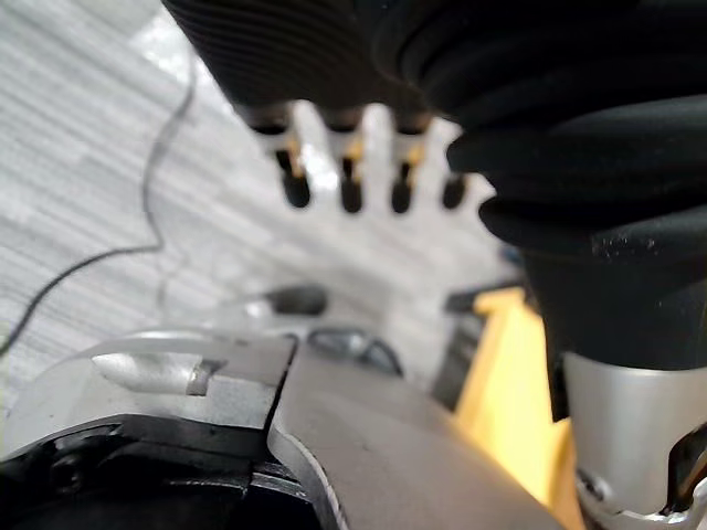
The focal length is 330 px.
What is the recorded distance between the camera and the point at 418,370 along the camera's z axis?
63.5cm

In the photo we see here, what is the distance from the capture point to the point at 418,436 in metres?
0.130

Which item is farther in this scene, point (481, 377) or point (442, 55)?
point (481, 377)

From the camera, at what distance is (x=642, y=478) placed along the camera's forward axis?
7.7cm

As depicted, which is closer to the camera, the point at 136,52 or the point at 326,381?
the point at 326,381

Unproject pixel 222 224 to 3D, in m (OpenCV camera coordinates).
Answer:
(-0.235, -0.085, 0.556)

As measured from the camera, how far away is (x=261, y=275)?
565mm

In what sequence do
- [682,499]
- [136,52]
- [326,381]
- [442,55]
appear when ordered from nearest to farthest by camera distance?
[442,55] → [682,499] → [326,381] → [136,52]

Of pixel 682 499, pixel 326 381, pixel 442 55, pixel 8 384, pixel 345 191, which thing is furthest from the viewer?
pixel 8 384

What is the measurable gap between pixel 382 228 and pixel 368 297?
13.9 centimetres

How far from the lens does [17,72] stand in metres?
0.480

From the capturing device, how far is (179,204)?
1.768 ft

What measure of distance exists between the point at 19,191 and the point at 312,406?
61.1 cm

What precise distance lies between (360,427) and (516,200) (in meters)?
0.095

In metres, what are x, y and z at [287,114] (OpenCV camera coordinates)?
(-0.024, -0.052, 0.107)

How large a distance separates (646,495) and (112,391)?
0.175 metres

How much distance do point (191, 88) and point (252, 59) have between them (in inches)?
24.08

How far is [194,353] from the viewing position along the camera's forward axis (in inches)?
5.84

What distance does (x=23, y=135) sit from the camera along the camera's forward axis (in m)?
0.478

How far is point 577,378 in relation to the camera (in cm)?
7.4

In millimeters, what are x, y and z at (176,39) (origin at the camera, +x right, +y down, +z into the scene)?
(-317, -401, 563)

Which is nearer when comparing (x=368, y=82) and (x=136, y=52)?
(x=368, y=82)

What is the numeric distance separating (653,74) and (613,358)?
4.9 cm
